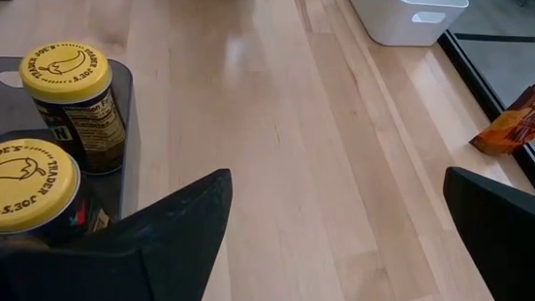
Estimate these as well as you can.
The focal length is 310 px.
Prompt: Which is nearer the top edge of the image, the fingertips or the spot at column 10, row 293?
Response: The fingertips are nearer the top of the image than the spot at column 10, row 293.

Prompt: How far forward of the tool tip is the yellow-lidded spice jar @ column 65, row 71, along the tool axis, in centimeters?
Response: 10.4 cm from the fingertips.

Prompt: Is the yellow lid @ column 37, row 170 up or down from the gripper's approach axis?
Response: In the gripper's frame, the vertical direction toward the yellow lid @ column 37, row 170 is down.

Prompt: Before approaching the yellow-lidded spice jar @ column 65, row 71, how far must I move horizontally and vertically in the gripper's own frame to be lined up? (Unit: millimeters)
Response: It's 164 mm to the left and 22 mm up.

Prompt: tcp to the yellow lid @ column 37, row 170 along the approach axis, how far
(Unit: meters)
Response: Estimated 0.048 m.

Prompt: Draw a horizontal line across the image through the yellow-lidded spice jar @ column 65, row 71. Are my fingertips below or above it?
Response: In the image, the fingertips are below the yellow-lidded spice jar @ column 65, row 71.

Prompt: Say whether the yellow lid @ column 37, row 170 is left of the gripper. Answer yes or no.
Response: Yes

